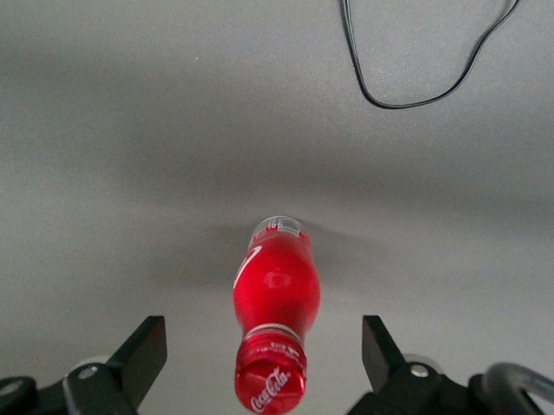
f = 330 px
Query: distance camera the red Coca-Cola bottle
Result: 17.6 cm.
